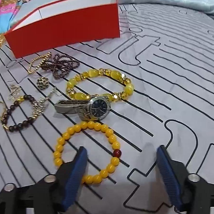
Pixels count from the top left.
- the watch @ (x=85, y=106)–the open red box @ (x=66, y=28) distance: 164 millimetres
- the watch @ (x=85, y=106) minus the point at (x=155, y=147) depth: 21 millimetres
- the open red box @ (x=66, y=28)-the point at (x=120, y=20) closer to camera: The open red box @ (x=66, y=28)
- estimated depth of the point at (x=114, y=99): 163 millimetres
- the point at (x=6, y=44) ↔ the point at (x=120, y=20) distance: 346 millimetres
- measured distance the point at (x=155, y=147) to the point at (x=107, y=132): 47 millimetres
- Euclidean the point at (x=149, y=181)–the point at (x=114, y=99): 92 millimetres
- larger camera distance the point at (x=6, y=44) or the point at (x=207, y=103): The point at (x=6, y=44)
